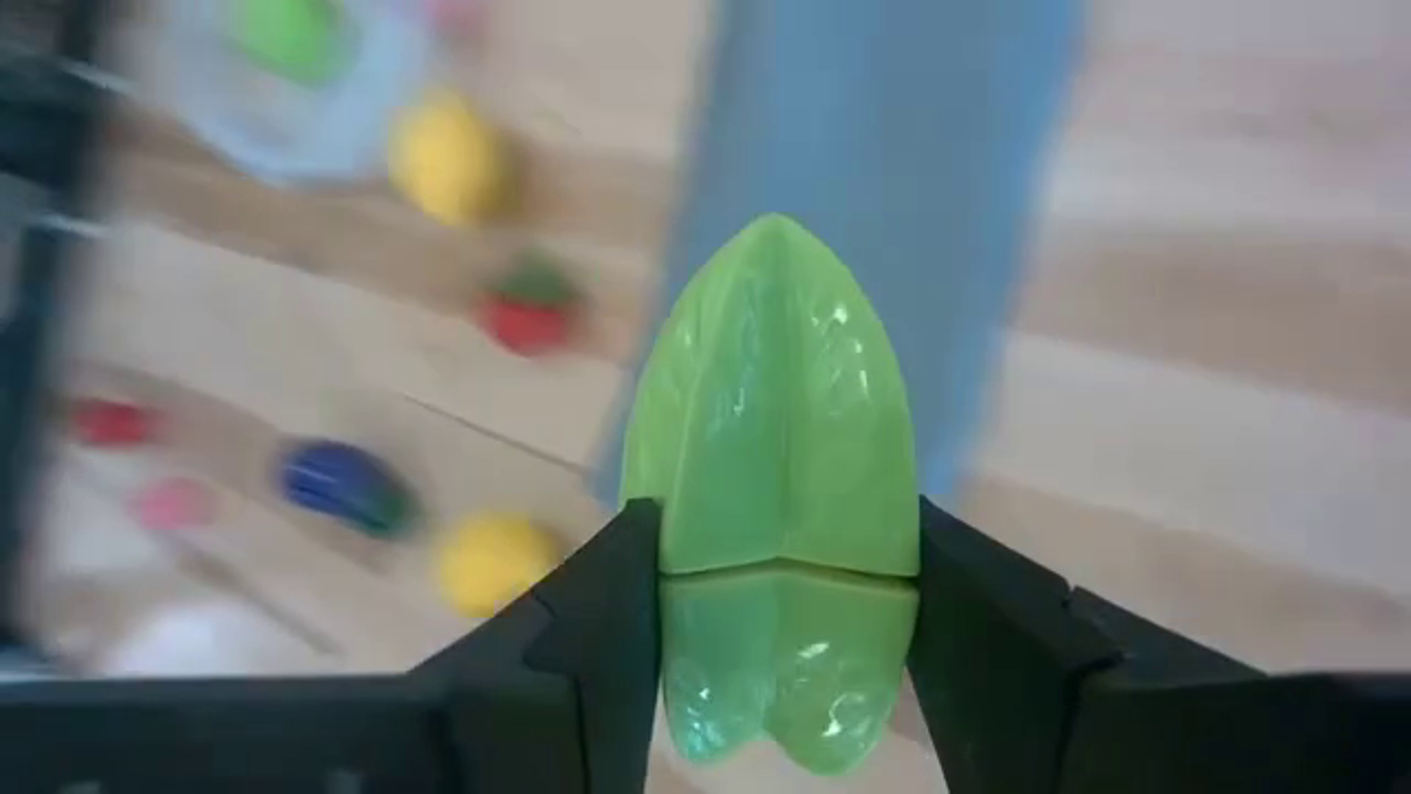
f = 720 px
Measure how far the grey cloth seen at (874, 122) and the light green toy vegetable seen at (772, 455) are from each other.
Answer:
Around 16.4cm, point to point.
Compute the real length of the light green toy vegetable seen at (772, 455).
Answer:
7.1cm end to end.
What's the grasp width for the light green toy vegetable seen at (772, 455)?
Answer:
I'd put it at 4.2cm.
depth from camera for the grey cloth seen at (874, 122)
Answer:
Somewhere near 22.2cm.
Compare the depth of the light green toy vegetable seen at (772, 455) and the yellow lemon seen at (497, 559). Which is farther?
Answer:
The yellow lemon.
